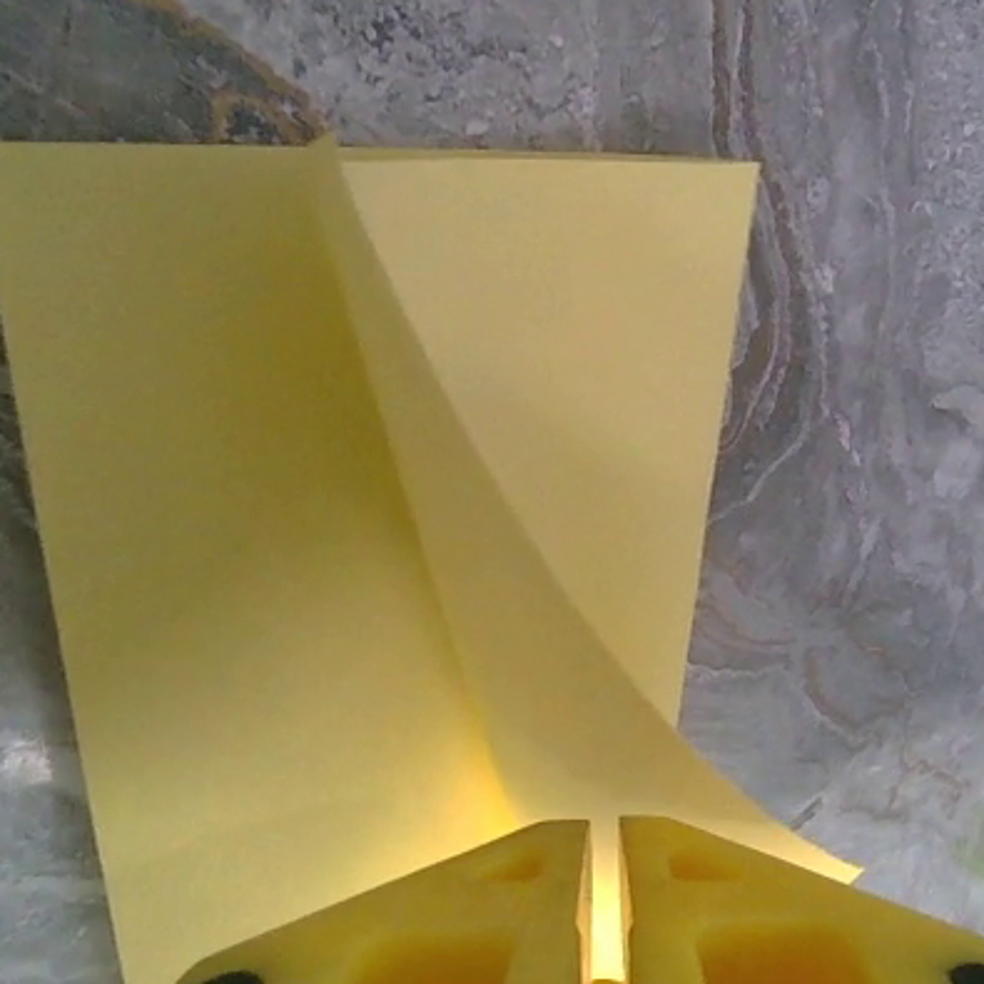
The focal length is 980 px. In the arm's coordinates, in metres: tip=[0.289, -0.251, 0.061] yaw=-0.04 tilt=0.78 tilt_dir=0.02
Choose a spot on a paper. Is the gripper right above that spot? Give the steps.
Paper: at (369, 414)
Spot straight below the gripper: (355, 686)
Gap right in the image ≈ 0.007 m
Gap up in the image ≈ 0.034 m
Image right, in the arm's axes = (cos(yaw), sin(yaw)) = (cos(-0.04), sin(-0.04)) = (0.999, -0.040)
Image up, in the arm's axes = (-sin(yaw), cos(yaw)) = (0.040, 0.999)
Move = gap right * image right + gap up * image up = 0.007 * (0.999, -0.040) + 0.034 * (0.040, 0.999) = (0.008, 0.034) m
New position = tip + move = (0.289, -0.251) + (0.008, 0.034) = (0.297, -0.217) m
Length of the move = sqrt(0.008^2 + 0.034^2) = 0.035 m
Lined up (within 0.02 m)? 0.035 >= 0.02, so no
